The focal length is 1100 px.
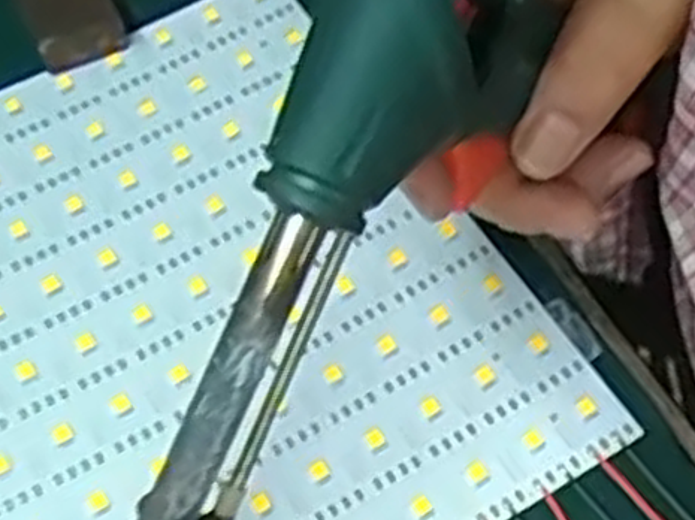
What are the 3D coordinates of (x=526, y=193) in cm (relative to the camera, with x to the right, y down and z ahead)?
(4.8, -1.8, 30.3)

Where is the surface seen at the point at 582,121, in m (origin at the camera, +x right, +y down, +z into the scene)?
(0.058, -0.034, 0.277)

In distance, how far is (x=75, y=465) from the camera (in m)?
0.308

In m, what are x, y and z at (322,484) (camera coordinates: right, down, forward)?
(-0.007, 0.064, 0.309)

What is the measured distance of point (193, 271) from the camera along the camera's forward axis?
0.347 metres

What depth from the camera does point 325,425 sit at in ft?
1.048

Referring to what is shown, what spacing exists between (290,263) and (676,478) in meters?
0.145

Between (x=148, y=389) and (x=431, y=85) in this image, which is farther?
(x=148, y=389)

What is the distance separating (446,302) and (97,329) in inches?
4.23

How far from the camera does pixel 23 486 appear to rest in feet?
0.997

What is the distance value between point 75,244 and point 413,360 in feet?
0.373

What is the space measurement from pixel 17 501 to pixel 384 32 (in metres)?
0.166

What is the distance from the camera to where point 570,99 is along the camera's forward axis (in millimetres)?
276

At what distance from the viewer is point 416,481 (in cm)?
31.1

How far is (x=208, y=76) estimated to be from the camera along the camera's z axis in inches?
15.26

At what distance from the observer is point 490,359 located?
1.091 feet

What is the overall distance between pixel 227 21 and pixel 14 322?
13.6 centimetres

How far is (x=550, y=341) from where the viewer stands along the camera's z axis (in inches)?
13.19

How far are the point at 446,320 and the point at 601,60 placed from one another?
3.88 inches
